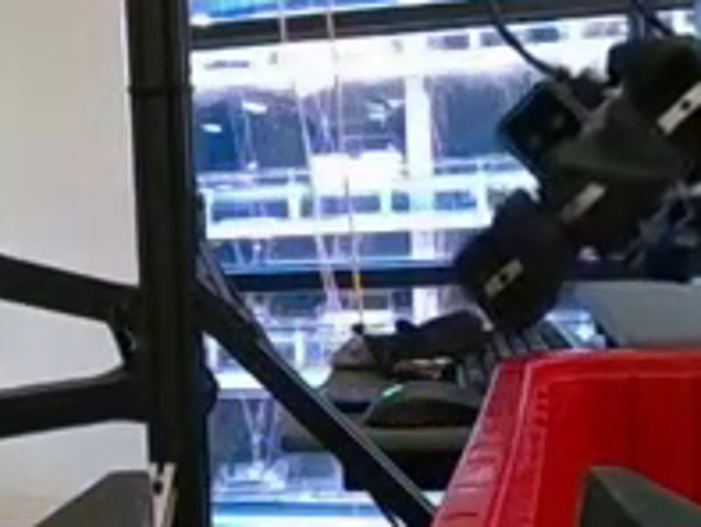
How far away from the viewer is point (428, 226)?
372.6 cm

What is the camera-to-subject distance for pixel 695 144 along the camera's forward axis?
2.104 ft

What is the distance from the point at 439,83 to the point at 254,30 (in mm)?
597

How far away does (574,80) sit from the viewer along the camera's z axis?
2.242 ft

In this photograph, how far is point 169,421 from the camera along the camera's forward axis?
795 mm

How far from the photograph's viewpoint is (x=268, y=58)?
12.097 ft

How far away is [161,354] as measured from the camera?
790 mm

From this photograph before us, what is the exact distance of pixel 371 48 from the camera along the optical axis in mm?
3674

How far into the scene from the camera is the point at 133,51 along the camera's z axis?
77.3 centimetres

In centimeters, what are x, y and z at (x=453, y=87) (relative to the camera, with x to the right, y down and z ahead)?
(31.0, -53.9, 368.3)

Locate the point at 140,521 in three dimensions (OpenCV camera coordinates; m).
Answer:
(-0.017, 0.021, 0.095)

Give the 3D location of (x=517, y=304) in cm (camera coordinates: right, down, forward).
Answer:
(9.4, 2.4, 67.8)

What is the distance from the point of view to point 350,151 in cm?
371.3
